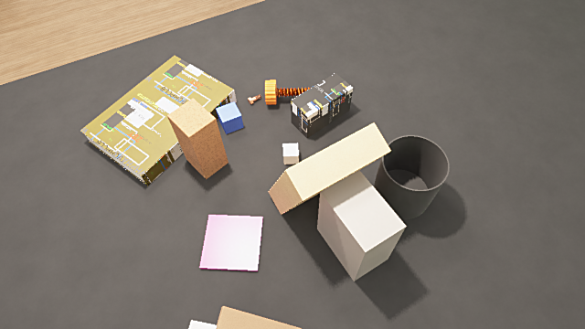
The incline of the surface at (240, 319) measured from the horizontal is 25 degrees.
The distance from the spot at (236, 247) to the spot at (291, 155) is 18 centimeters.
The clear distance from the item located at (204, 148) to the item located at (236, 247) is 7 centimeters.
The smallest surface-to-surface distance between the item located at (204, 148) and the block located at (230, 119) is 4 centimeters.
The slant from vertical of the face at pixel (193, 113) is 90 degrees.
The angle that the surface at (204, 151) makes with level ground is 90 degrees.
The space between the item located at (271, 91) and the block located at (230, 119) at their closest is 6 centimeters.
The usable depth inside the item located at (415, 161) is 10 centimeters.
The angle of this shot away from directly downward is 32 degrees.
